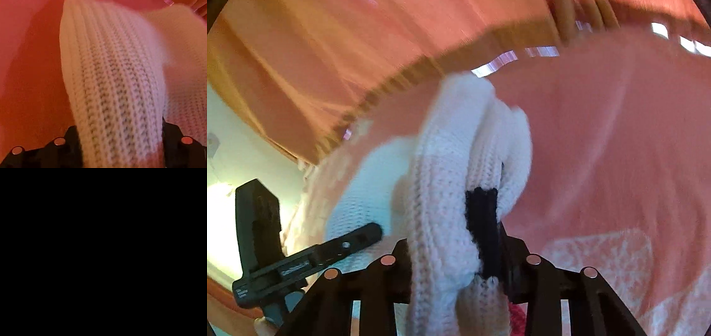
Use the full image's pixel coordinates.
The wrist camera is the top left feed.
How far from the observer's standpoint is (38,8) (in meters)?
0.194

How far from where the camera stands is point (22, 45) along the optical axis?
0.550 feet

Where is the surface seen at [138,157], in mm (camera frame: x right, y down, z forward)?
(20, 44, 82)

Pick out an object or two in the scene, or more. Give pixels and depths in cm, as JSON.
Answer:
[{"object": "pink blanket", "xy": [0, 36], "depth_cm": 15.8}, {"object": "white knitted garment", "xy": [118, 85], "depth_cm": 9.4}]

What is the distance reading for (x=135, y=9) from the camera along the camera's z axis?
0.916 feet

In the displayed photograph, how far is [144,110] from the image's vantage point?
0.297ft

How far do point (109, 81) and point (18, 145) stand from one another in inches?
4.63

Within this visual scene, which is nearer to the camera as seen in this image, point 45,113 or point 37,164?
point 37,164

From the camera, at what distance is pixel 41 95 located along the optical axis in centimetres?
15.9

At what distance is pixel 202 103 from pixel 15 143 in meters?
0.198

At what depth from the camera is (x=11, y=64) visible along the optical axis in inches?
6.11

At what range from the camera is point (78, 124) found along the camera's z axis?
0.094m

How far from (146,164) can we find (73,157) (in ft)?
0.143

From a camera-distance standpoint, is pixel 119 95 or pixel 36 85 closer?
pixel 119 95

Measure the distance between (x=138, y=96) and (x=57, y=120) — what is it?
10.0 centimetres

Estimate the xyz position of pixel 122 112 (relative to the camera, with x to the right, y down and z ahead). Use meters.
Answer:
(0.011, 0.017, 0.089)

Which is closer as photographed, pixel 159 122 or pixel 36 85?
pixel 159 122

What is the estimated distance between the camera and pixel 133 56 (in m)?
0.105
